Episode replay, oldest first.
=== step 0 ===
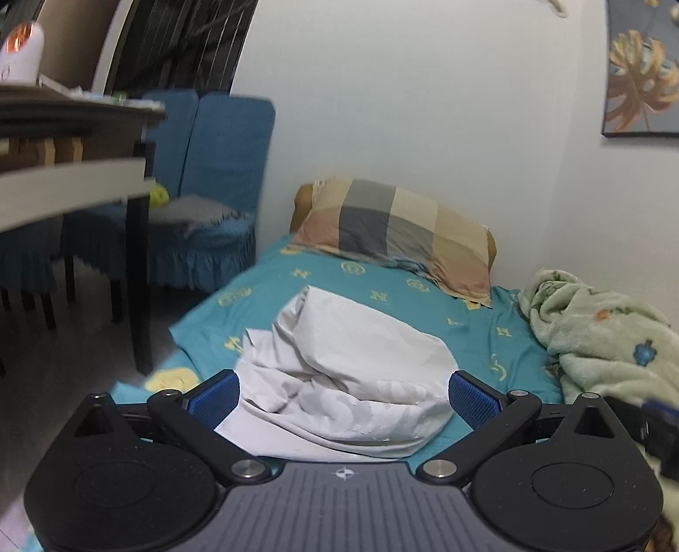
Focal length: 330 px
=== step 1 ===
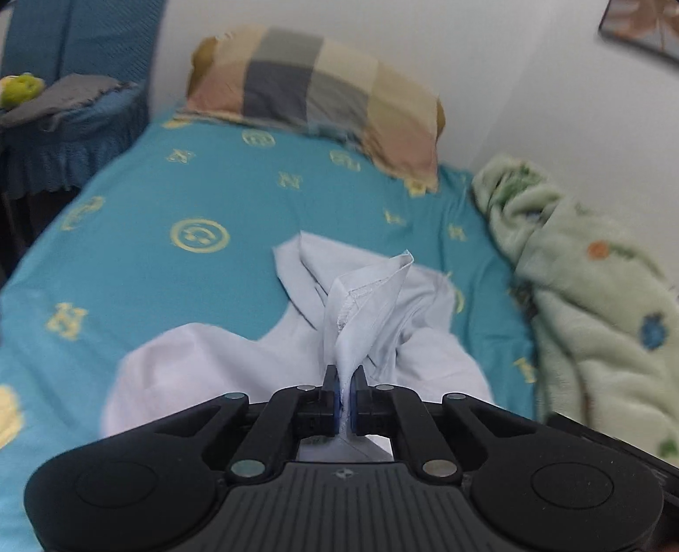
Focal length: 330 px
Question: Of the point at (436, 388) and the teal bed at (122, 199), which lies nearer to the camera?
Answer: the point at (436, 388)

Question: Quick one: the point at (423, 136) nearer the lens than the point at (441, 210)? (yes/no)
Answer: no

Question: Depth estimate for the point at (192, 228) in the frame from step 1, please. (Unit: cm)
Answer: 39 centimeters

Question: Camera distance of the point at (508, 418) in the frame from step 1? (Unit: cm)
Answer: 8 centimeters

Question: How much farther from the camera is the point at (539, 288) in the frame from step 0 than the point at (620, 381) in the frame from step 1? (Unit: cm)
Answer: 62 centimeters

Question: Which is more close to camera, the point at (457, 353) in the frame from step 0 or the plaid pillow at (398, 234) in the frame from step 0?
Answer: the point at (457, 353) in the frame from step 0

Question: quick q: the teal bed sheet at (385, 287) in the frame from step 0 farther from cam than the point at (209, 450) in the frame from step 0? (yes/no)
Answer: yes

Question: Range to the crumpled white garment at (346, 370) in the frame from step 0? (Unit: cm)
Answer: 35 centimeters

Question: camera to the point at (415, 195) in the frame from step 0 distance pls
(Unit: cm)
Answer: 120 centimeters

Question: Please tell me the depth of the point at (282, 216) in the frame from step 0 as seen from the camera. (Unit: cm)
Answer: 140 centimeters

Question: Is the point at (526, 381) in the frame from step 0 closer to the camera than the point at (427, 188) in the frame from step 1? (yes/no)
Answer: yes

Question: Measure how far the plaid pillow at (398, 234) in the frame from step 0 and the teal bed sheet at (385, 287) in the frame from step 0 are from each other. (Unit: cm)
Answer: 29 centimeters

